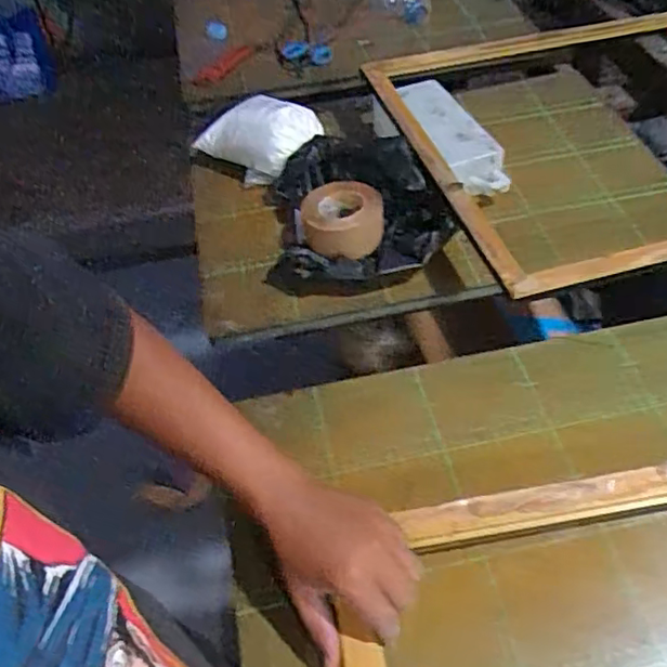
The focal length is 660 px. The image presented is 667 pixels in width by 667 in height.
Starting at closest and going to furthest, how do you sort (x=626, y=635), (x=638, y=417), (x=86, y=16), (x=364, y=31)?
(x=626, y=635) → (x=638, y=417) → (x=86, y=16) → (x=364, y=31)

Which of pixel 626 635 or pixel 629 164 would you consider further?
pixel 629 164

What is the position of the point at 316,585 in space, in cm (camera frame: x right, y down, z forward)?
(-1.2, 17.8, 46.6)

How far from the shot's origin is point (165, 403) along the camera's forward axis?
48.6 cm

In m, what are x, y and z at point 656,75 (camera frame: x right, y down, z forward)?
(0.451, -0.361, 0.918)

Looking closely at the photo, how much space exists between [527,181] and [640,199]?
0.466 ft

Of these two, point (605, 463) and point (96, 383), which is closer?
point (96, 383)

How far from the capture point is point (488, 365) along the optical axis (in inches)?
25.36

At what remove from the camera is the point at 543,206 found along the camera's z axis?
0.803 metres

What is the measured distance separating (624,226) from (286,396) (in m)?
0.459

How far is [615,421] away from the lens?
59.5 centimetres

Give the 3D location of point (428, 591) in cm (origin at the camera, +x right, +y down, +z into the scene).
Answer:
(7.3, 19.8, 50.5)

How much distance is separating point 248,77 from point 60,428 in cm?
77.2

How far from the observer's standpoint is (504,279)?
628 mm

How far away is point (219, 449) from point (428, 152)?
0.430 meters

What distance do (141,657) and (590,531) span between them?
1.209 feet

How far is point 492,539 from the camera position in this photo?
525 mm

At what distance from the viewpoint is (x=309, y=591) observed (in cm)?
47.3

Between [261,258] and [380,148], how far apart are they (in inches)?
7.62

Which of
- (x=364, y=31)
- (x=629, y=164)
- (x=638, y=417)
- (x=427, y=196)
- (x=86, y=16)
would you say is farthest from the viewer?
(x=364, y=31)

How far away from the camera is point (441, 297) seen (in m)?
0.722

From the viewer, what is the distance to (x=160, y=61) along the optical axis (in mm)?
946

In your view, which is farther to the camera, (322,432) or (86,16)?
(86,16)
